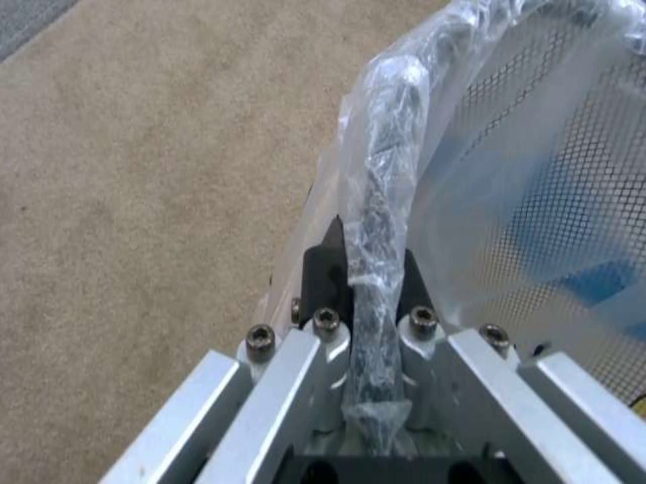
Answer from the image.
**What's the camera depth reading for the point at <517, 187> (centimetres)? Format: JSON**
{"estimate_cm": 19.3}

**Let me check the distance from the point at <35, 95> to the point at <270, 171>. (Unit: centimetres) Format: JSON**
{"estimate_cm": 39.5}

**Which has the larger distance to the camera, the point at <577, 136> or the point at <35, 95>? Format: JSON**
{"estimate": "point at <35, 95>"}

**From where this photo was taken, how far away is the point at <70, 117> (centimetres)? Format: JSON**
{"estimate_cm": 52.6}

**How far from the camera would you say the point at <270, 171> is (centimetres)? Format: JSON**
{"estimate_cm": 55.4}

